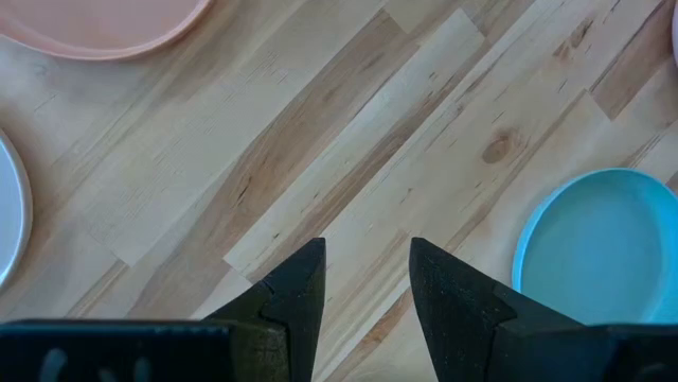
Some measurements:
**Question:** What two moves in the plane perpendicular to the gripper's axis would put the TCP in line with the orange-tan plate at (x=81, y=30)?
[a] left 19.1 centimetres, up 8.2 centimetres
[b] right 19.1 centimetres, up 8.2 centimetres
[c] right 19.1 centimetres, down 8.2 centimetres
[d] left 19.1 centimetres, down 8.2 centimetres
**Answer:** [a]

**Question:** How far past the fingertips, in the pointing direction, is the orange-tan plate at (x=81, y=30)?
[a] 16.2 centimetres
[b] 41.9 centimetres
[c] 26.1 centimetres
**Answer:** [a]

